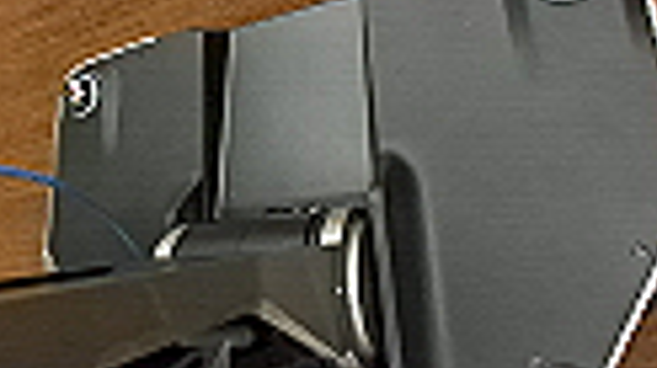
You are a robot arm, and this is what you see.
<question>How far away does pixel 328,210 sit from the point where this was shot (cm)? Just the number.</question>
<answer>36.7</answer>
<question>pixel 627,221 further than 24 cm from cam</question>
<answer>Yes.</answer>
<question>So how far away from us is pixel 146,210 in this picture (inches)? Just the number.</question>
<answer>20.6</answer>
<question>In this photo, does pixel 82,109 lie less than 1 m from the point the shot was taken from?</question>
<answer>Yes.</answer>
